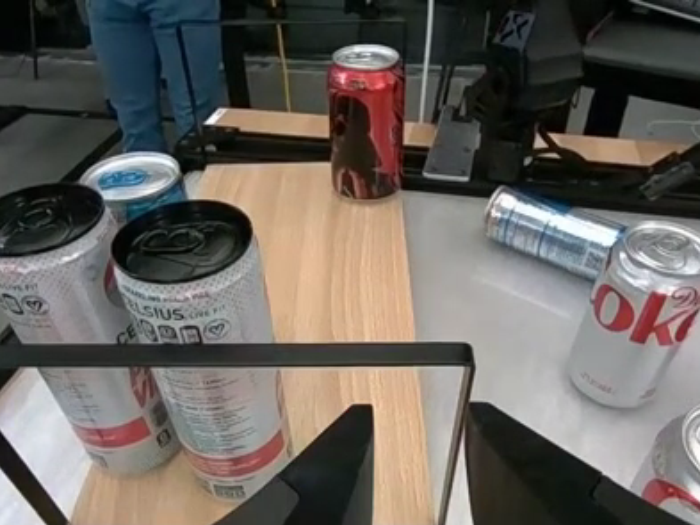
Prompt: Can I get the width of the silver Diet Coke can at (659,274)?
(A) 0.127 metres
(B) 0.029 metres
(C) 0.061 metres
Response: (C)

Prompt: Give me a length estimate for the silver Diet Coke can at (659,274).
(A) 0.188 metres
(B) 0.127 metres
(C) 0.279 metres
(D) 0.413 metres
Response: (B)

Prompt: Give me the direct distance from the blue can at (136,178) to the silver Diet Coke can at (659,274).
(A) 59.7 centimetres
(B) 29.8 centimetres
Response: (B)

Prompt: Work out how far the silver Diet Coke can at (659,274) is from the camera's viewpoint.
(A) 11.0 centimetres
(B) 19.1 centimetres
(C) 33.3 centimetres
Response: (C)

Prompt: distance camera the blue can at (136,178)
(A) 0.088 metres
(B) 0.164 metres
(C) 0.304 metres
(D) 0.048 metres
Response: (C)

